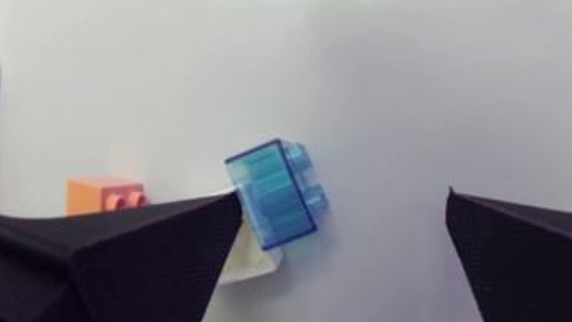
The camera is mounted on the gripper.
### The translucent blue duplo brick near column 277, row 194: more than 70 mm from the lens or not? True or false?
true

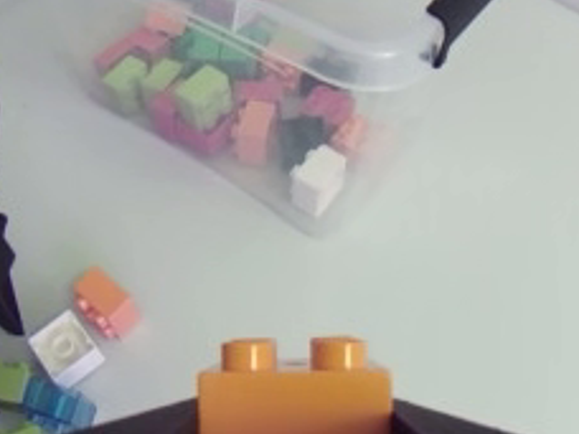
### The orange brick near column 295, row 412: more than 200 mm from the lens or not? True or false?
false

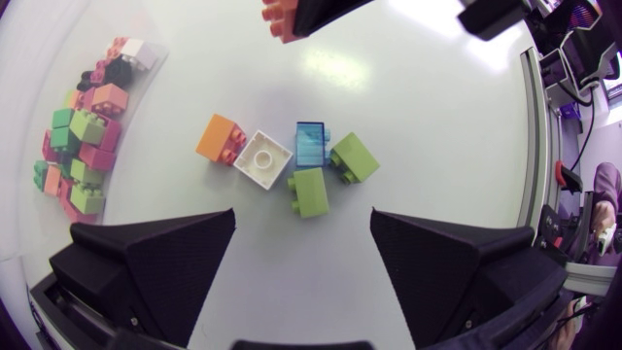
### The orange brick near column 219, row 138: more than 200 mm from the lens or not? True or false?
false

